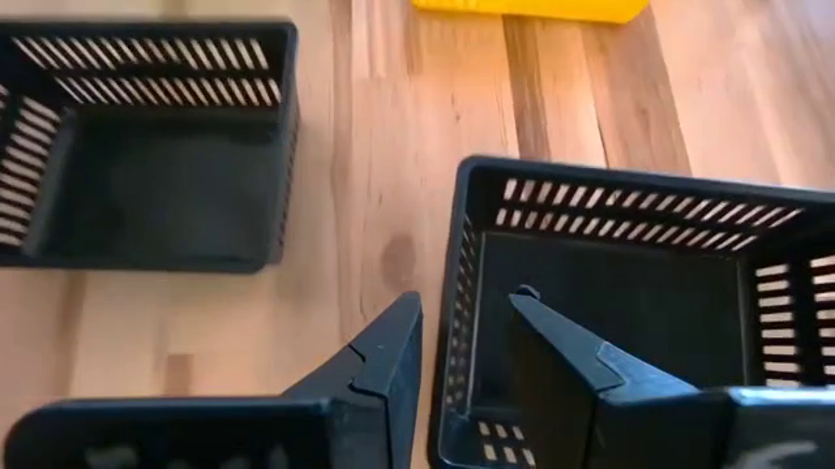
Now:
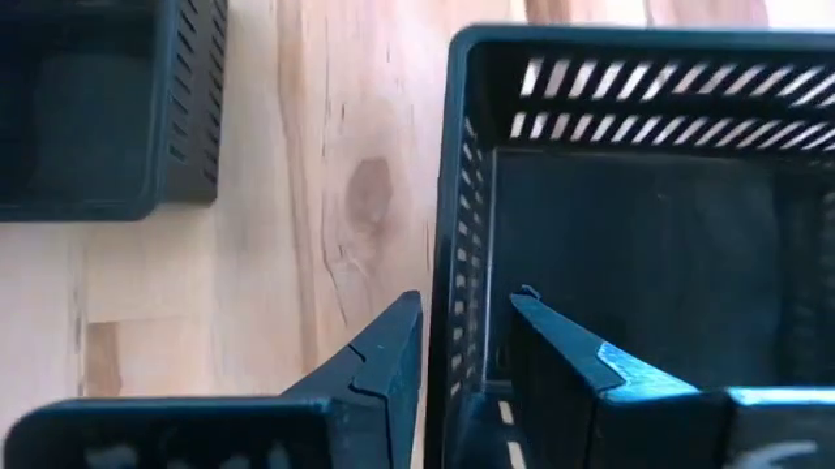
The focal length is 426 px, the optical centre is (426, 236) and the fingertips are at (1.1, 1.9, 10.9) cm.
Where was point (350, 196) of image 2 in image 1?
[383, 261]
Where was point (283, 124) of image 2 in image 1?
[334, 205]
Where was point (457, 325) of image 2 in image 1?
[453, 354]
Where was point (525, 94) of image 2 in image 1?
[506, 198]
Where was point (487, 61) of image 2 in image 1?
[482, 177]
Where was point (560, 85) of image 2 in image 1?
[531, 194]
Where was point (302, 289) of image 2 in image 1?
[343, 333]
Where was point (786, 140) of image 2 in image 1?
[704, 241]
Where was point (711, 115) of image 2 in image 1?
[649, 222]
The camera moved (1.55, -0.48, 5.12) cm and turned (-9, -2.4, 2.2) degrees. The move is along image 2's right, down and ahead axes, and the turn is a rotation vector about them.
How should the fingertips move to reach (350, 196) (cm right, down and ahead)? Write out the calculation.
Match in image 1: (383, 261)
Lens distortion: small
Without the rotation = (383, 261) rotated by (9, 2.4, -2.2) degrees = (401, 195)
Disparity in x = 401 − 350 = 51 px
Pixels from centre = 401 − 426 = -25 px
Depth = (focal length × move right − pixels from centre × move ahead) ÷ disparity = (426 × 1.55 − (-25) × 5.12) ÷ 51 = (660.3 − (-128)) ÷ 51 = 788.3 ÷ 51 = 15.5 cm
Right of the camera = (x − centre x) × depth ÷ focal length = (350 − 426) × 15.5 ÷ 426 = -2.8 cm
Down from the camera = (y − centre y) × depth ÷ focal length = (196 − 236) × 15.5 ÷ 426 = -1.5 cm
From the fingertips = (right, down, depth) − fingertips = (-2.8, -1.5, 15.5) − (1.1, 1.9, 10.9) = (-3.9, -3.4, 4.6) cm
If I closed now, would that point be between the fingertips? no
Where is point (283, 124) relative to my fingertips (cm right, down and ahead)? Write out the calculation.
Match in image 1: (334, 205)
Lens distortion: small
Without the rotation = (334, 205) rotated by (9, 2.4, -2.2) degrees = (348, 140)
Disparity in x = 348 − 283 = 65 px
Pixels from centre = 348 − 426 = -78 px
Depth = (focal length × move right − pixels from centre × move ahead) ÷ disparity = (426 × 1.55 − (-78) × 5.12) ÷ 65 = (660.3 − (-399.36)) ÷ 65 = 1059.66 ÷ 65 = 16.3 cm
Right of the camera = (x − centre x) × depth ÷ focal length = (283 − 426) × 16.3 ÷ 426 = -5.5 cm
Down from the camera = (y − centre y) × depth ÷ focal length = (124 − 236) × 16.3 ÷ 426 = -4.3 cm
From the fingertips = (right, down, depth) − fingertips = (-5.5, -4.3, 16.3) − (1.1, 1.9, 10.9) = (-6.6, -6.2, 5.4) cm
If I closed now, would that point be between the fingertips? no
